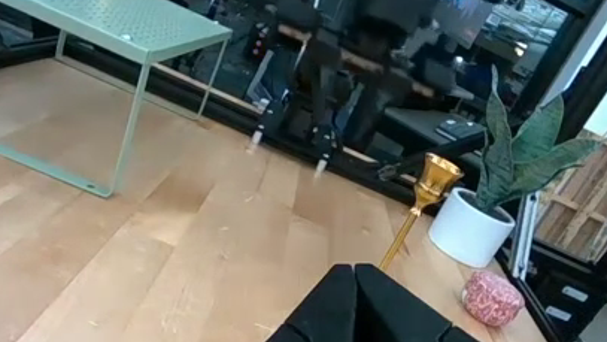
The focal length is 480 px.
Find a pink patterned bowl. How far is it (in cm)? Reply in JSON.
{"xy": [491, 299], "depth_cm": 51.8}
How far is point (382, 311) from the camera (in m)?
0.080
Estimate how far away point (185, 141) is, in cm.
61.6
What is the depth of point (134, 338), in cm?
30.1
